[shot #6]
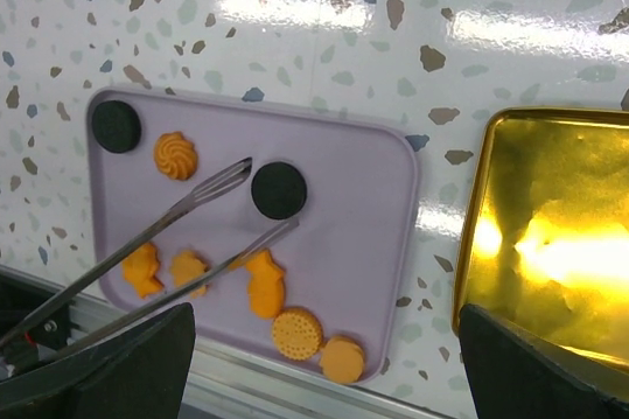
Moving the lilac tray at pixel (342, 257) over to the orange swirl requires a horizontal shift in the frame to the left.
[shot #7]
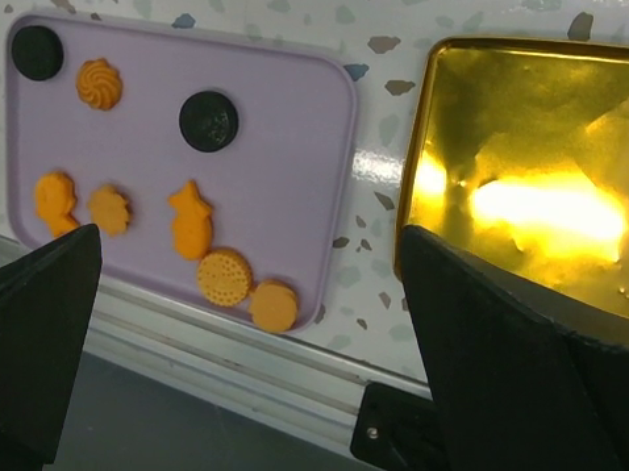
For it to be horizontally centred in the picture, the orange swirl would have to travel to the right.
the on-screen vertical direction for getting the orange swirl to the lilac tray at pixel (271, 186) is down
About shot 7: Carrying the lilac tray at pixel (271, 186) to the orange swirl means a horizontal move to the left in the frame.
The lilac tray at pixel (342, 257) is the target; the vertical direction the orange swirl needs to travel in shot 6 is down.
